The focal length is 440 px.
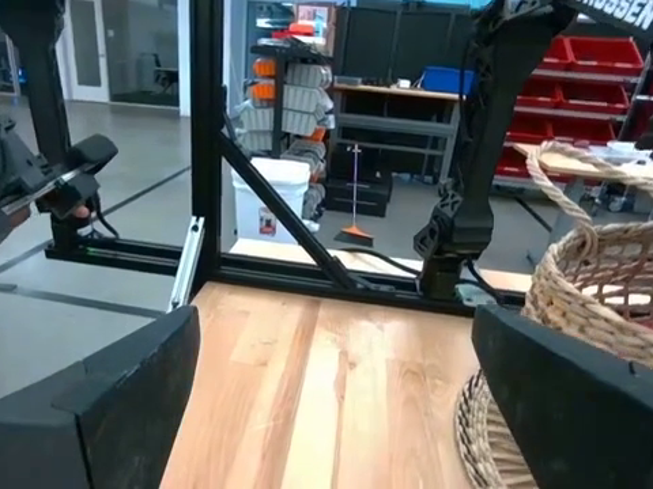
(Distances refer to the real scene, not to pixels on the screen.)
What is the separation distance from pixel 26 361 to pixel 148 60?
485.8 cm

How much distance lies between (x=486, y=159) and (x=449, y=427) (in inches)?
12.82

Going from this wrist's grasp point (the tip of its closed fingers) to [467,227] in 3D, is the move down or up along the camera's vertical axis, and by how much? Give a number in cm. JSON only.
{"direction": "up", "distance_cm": 4.2}

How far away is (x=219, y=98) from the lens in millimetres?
573

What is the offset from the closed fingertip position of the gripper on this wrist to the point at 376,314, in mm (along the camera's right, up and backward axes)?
(68, -82, -530)

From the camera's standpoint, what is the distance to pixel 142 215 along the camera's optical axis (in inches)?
119.11

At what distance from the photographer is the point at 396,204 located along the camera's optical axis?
12.764 feet

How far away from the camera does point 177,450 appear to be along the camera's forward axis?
1.264ft

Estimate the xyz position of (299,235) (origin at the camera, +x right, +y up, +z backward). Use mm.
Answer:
(-40, 13, -635)

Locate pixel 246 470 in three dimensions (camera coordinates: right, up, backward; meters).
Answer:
(-0.070, -0.198, -0.376)

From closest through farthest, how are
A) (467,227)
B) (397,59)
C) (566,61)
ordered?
(467,227) → (566,61) → (397,59)

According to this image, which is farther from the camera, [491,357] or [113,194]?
[113,194]

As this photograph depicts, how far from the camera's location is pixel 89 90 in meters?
5.328

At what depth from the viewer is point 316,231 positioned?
3.002 metres

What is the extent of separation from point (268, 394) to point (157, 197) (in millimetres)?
3225

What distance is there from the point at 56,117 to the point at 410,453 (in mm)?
619

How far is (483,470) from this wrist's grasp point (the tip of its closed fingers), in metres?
0.372

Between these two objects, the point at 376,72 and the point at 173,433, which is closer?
the point at 173,433

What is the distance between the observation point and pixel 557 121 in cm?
369.6

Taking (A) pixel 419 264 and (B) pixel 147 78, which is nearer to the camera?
(A) pixel 419 264

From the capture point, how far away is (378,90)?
12.127 ft

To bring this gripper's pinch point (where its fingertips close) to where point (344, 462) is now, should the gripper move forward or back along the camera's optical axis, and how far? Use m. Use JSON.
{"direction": "forward", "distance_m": 0.289}

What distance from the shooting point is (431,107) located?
3851 millimetres

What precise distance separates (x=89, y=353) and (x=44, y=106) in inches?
55.30

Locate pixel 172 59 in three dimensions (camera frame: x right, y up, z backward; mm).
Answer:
(-1978, 2373, -5467)

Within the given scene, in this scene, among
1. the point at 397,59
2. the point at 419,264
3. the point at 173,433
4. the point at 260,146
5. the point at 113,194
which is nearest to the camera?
the point at 173,433

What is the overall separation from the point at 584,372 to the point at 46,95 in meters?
0.694
